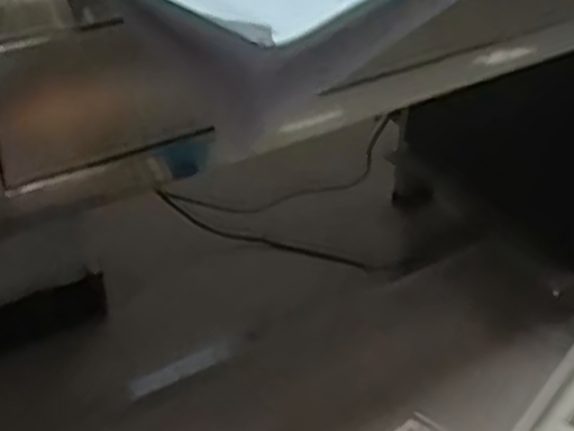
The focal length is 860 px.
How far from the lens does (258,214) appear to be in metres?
1.48

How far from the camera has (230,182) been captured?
4.522 feet

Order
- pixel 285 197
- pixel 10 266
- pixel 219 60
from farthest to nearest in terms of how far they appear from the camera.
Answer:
pixel 285 197 > pixel 10 266 > pixel 219 60

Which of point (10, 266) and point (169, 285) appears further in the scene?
point (169, 285)

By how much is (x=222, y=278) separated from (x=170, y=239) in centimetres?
14.0

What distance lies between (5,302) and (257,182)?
44.1 centimetres

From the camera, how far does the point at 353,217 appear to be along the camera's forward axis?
1.62 metres

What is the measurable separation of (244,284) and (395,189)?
0.36 metres

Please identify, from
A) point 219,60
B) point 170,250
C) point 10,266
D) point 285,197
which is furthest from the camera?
point 285,197

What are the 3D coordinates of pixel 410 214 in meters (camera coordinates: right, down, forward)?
(0.236, -0.002, 1.648)

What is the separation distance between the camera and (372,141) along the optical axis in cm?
155.2

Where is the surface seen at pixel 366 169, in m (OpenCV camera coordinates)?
(0.146, -0.085, 1.573)

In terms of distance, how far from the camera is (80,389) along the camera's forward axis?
1.14 meters

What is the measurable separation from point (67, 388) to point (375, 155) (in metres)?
0.72

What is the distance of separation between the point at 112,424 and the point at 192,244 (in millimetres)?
312

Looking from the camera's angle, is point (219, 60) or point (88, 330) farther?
point (88, 330)

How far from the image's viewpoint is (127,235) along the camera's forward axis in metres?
1.28

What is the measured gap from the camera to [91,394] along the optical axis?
45.36 inches

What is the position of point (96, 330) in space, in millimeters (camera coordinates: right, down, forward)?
(-314, 188, 1406)

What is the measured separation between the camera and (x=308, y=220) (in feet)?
5.13

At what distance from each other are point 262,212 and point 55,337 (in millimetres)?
402

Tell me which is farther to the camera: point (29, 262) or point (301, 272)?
point (301, 272)

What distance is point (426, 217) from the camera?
1.65 metres
